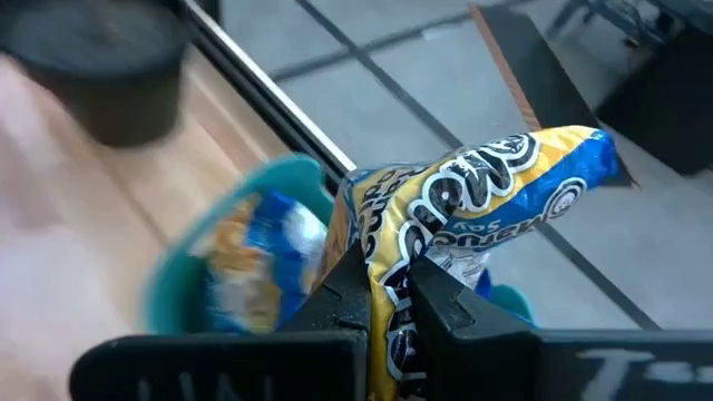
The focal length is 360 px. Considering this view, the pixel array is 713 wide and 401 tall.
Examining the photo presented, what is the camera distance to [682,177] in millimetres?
1911

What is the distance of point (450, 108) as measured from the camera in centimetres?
174.7

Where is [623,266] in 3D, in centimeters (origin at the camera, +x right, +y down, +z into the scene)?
(111.9, 28.1, 151.6)

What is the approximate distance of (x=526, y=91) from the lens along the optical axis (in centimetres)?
195.6

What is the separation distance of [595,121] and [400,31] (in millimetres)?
1160

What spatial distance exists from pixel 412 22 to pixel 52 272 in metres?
2.116

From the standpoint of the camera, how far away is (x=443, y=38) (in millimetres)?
2017

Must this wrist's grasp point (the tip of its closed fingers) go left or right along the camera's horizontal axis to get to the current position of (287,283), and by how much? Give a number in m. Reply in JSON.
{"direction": "left", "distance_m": 0.044}

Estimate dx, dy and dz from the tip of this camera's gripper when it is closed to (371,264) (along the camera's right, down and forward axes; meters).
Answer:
(-0.007, -0.004, -0.027)

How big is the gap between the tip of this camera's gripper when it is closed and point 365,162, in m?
1.370

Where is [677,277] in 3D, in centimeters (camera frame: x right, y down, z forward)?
(138.4, 33.6, 155.7)

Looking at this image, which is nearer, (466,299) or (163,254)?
(466,299)

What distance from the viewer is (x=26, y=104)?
0.294 m

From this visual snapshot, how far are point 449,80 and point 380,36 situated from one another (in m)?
0.425

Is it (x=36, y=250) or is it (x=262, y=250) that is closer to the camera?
(x=262, y=250)

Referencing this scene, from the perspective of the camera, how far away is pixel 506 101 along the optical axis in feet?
6.166

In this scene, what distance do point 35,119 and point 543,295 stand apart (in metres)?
1.495

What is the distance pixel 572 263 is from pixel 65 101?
165.0cm

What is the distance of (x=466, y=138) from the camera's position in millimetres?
1670

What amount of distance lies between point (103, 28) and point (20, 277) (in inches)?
6.72

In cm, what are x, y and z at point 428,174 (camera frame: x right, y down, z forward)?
(1.9, -0.6, 9.5)

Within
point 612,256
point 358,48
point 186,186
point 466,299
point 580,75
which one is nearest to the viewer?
point 466,299

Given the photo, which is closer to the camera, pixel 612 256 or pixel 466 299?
pixel 466 299

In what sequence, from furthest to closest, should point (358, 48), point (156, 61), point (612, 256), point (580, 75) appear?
1. point (580, 75)
2. point (358, 48)
3. point (612, 256)
4. point (156, 61)

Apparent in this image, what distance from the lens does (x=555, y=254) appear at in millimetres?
1467

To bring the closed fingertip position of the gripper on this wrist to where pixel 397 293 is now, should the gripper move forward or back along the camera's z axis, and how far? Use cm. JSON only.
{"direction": "back", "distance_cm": 2.9}

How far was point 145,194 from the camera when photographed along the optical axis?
27.9cm
